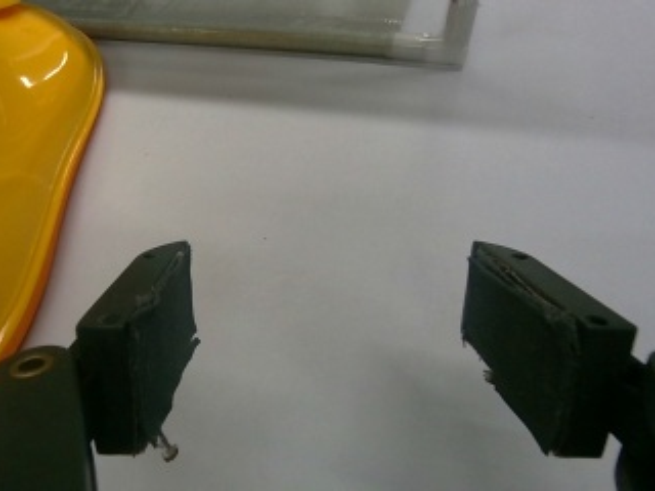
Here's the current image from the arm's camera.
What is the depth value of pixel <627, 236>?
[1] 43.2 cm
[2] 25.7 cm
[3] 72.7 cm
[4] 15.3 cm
[4]

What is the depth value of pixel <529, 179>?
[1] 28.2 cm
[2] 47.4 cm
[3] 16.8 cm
[3]

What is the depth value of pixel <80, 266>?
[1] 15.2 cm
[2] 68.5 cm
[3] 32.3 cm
[1]

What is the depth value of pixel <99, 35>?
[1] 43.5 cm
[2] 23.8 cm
[2]

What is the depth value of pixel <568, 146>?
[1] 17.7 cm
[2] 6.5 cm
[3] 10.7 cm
[1]

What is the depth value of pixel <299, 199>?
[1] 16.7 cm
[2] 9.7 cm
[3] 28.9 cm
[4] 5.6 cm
[1]

